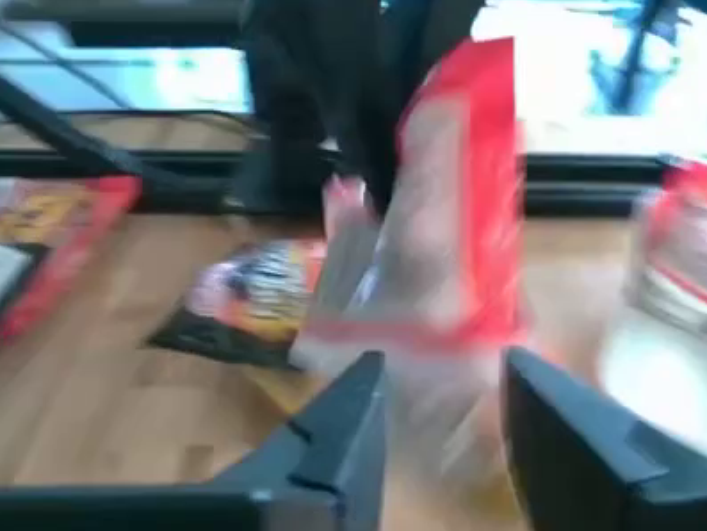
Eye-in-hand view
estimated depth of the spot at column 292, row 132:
0.46 metres.
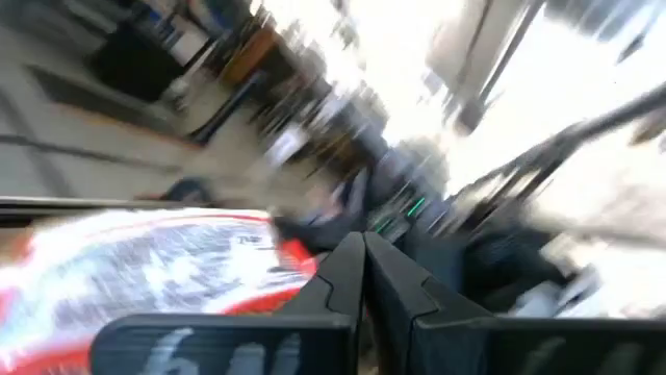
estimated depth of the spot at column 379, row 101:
4.58 metres.
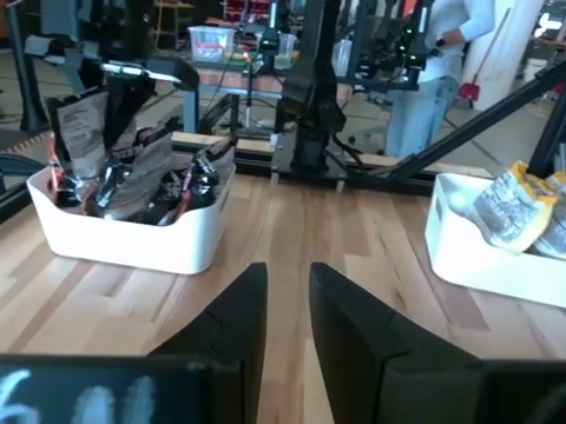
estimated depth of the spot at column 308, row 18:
0.55 metres.
